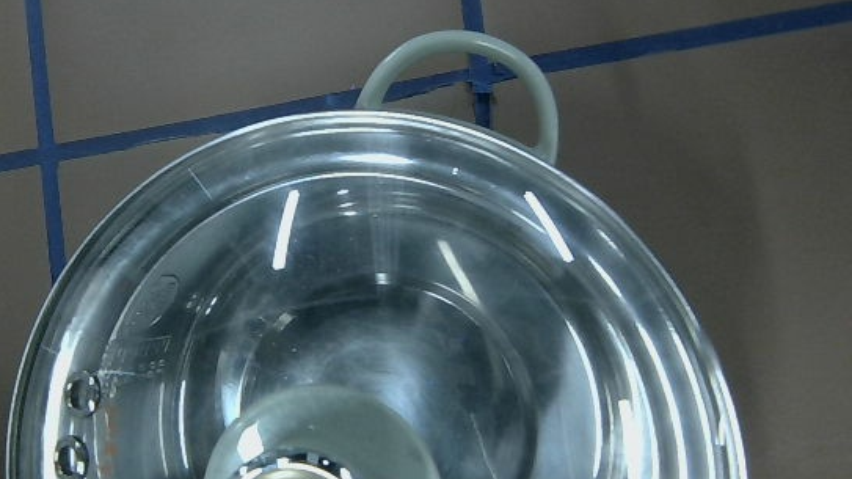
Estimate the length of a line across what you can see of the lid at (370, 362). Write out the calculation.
Actual size: about 23.2 cm
Opposite edges: (28, 344), (722, 382)
Apparent size = sqrt((722 - 28)^2 + (382 - 344)^2) = 695 px
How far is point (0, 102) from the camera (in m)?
0.415
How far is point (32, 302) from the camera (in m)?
0.405
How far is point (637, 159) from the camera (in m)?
0.350
